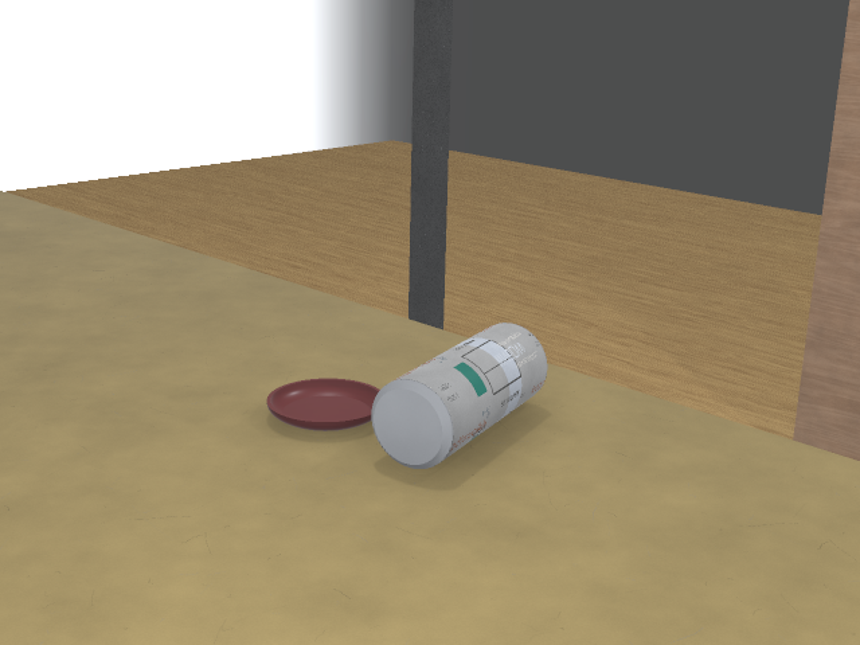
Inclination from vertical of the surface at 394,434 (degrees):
0
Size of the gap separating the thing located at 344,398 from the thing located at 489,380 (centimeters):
2
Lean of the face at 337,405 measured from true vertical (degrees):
90
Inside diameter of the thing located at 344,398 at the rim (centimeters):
7
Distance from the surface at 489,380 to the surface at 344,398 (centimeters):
12
